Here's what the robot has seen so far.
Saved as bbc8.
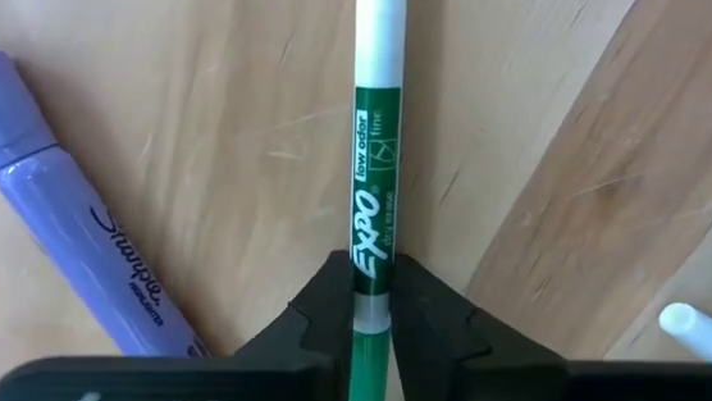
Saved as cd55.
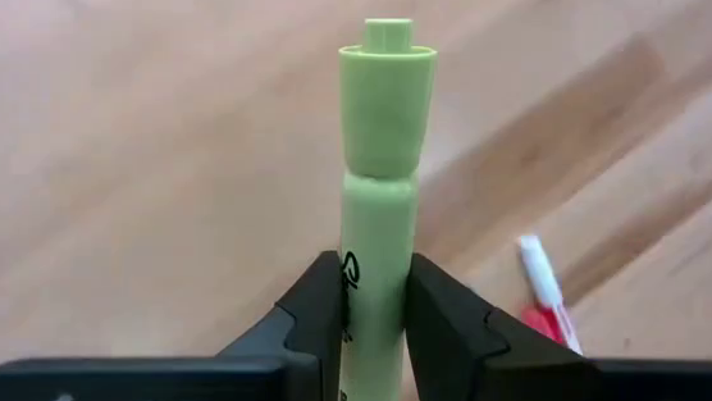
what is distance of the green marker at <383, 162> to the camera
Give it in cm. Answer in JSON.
{"result_cm": 8.4}

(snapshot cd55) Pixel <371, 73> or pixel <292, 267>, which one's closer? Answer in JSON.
{"result": "pixel <371, 73>"}

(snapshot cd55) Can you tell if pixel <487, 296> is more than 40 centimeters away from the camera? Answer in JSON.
{"result": false}

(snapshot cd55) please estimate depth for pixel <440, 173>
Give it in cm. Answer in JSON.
{"result_cm": 18.2}

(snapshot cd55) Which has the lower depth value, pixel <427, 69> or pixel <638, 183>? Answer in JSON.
{"result": "pixel <427, 69>"}

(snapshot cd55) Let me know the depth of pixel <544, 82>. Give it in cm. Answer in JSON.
{"result_cm": 19.2}

